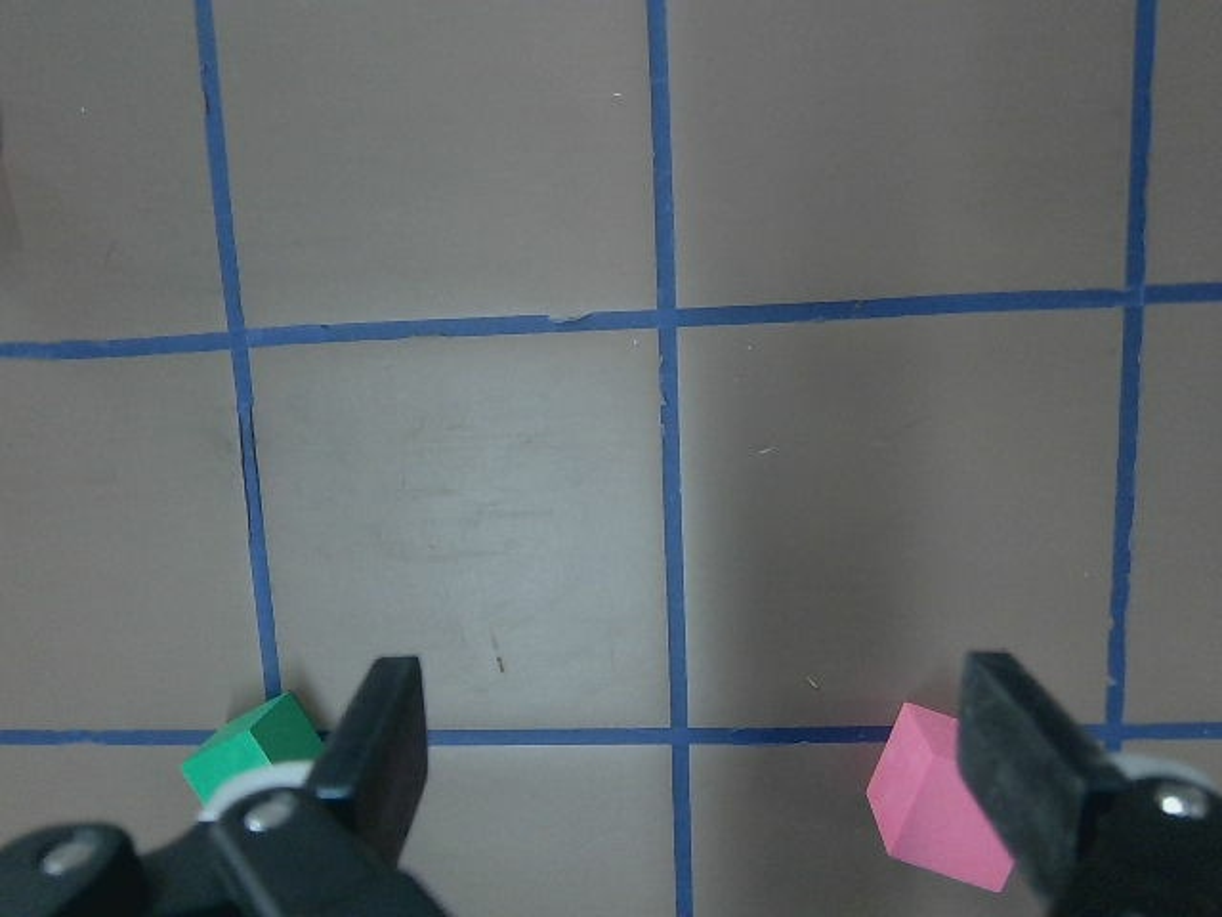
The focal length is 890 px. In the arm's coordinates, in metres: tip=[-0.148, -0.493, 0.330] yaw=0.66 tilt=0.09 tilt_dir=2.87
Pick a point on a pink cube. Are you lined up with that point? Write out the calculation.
Pink cube: at (936, 830)
Where the gripper would land: (697, 447)
Error right in the image ≈ 0.118 m
Error up in the image ≈ -0.188 m
Image right, in the arm's axes = (cos(yaw), sin(yaw)) = (cos(0.66), sin(0.66)) = (0.790, 0.613)
Image up, in the arm's axes = (-sin(yaw), cos(yaw)) = (-0.613, 0.790)
Move = error right × image right + error up × image up = 0.118 × (0.790, 0.613) + (-0.188) × (-0.613, 0.790) = (0.208, -0.076) m
Target = tip + move = (-0.148, -0.493) + (0.208, -0.076) = (0.060, -0.569) m
Length of the move = √(0.208² + (-0.076)²) = 0.221 m
Lined up (within 0.02 m)? 0.221 ≥ 0.02, so no
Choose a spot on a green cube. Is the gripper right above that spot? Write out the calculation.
Green cube: at (273, 734)
Where the gripper would land: (697, 447)
Error right in the image ≈ -0.237 m
Error up in the image ≈ -0.157 m
Image right, in the arm's axes = (cos(yaw), sin(yaw)) = (cos(0.66), sin(0.66)) = (0.790, 0.613)
Image up, in the arm's axes = (-sin(yaw), cos(yaw)) = (-0.613, 0.790)
Move = error right × image right + error up × image up = -0.237 × (0.790, 0.613) + (-0.157) × (-0.613, 0.790) = (-0.091, -0.269) m
Target = tip + move = (-0.148, -0.493) + (-0.091, -0.269) = (-0.239, -0.762) m
Length of the move = √((-0.091)² + (-0.269)²) = 0.284 m
Lined up (within 0.02 m)? 0.284 ≥ 0.02, so no
